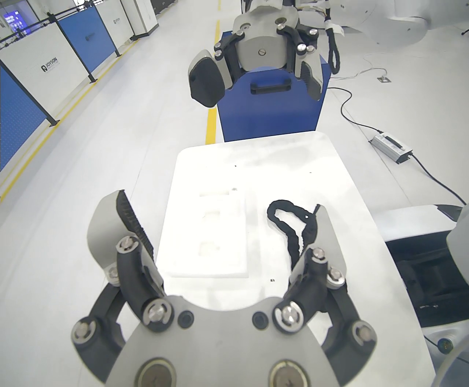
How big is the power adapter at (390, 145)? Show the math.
True span ≈ 28.5 cm
Endpoints: (376, 135), (408, 159)
Apparent span = √((408 − 376)² + (159 − 135)²) = 40 px
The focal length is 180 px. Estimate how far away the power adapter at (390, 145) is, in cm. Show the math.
Distance = focal length × true span / apparent span = 180 × 28.5 / 40 = 128.2 cm
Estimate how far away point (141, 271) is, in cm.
7.5
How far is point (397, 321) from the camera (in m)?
0.323
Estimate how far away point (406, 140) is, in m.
1.360
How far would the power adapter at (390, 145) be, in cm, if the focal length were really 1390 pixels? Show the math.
Distance = focal length × true span / apparent span = 1390 × 28.5 / 40 = 990.4 cm
